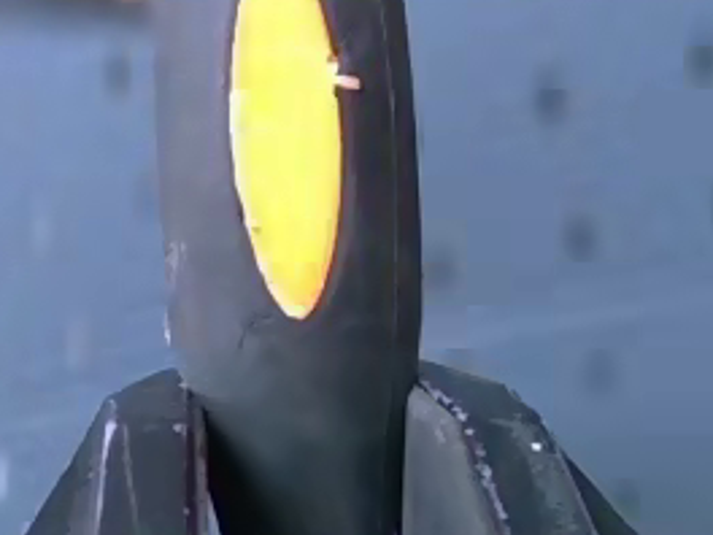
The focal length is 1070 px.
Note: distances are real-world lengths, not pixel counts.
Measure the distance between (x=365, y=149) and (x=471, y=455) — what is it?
2.7cm

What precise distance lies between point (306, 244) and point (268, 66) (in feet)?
0.05

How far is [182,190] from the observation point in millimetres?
91

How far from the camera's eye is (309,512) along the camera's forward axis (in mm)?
90

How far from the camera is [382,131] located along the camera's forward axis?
0.09 metres

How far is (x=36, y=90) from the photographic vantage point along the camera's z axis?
0.19 meters

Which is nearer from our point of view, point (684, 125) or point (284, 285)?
point (284, 285)

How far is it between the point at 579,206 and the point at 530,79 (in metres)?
0.02

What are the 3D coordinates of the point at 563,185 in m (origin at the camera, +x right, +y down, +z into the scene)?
(0.034, -0.014, 0.185)

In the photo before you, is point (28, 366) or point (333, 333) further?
point (28, 366)

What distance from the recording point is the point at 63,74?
0.19m

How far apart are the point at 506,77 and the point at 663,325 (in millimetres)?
50

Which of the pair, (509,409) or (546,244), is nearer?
(509,409)

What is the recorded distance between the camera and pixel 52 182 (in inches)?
7.55

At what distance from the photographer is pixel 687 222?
7.24 inches

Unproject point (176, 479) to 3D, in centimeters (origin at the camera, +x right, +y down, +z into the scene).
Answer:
(-1.3, 1.6, 7.8)

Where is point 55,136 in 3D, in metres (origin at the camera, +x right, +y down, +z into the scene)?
(-0.055, -0.024, 0.190)

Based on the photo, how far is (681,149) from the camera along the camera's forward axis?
0.18 metres

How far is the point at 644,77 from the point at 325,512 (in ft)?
0.39

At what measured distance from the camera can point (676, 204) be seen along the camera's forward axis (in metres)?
0.18

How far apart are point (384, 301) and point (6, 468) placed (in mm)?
135
